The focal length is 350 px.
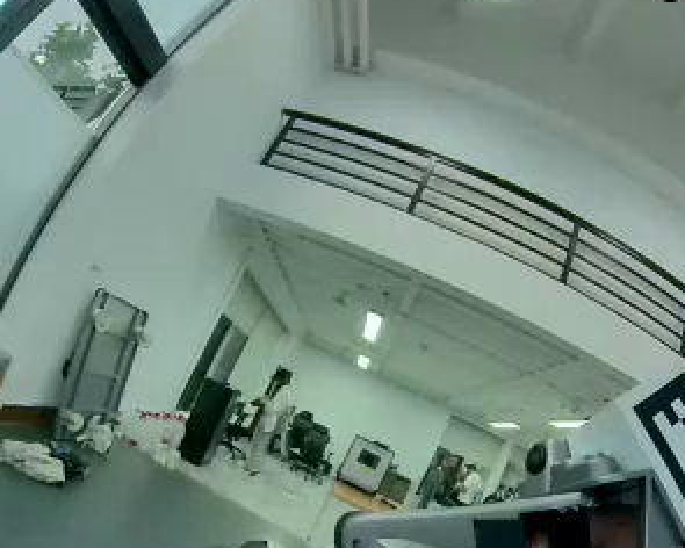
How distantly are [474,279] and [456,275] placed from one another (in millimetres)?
156

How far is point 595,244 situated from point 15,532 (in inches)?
180.46

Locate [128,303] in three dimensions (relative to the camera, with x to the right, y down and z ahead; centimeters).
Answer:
(-165.5, 15.6, 247.1)

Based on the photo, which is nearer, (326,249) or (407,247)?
(407,247)

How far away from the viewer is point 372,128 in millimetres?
3710

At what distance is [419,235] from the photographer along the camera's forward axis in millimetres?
3006

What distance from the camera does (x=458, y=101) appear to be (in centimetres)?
386.1

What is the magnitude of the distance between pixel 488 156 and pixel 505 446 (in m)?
5.543

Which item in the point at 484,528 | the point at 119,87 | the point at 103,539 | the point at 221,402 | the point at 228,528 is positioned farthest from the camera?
the point at 221,402

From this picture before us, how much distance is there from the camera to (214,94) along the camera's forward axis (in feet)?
9.074

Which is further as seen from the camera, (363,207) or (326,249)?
(326,249)

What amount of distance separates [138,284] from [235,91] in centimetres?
185.8

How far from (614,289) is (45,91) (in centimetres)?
456.4

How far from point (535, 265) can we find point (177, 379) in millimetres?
3835

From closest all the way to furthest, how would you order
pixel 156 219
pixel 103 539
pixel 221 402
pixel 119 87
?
pixel 103 539 → pixel 119 87 → pixel 156 219 → pixel 221 402

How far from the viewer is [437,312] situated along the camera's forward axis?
3.826m

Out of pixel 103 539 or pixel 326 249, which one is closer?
pixel 103 539

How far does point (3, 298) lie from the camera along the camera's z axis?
5.401 feet

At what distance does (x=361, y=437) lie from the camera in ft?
9.777

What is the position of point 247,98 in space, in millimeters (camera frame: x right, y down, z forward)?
(-829, -1651, 3193)

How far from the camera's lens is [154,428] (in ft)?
9.547

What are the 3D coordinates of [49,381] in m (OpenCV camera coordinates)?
(-2.003, 0.625, 1.855)

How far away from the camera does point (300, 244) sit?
13.499 feet
